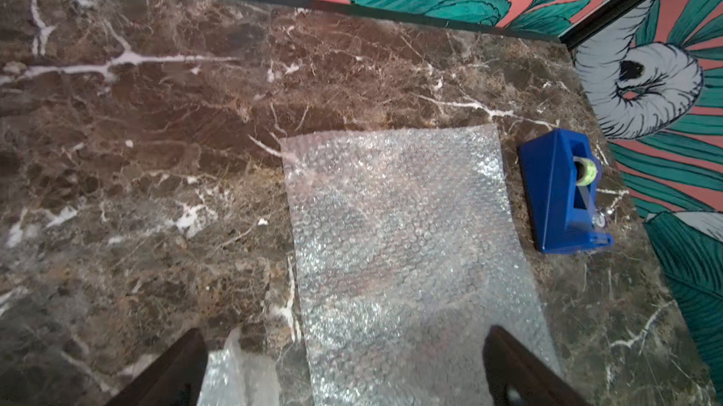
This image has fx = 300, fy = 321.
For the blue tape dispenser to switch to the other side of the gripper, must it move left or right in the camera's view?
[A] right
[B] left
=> [B]
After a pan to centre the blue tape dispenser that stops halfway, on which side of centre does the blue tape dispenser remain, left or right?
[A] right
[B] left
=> [A]
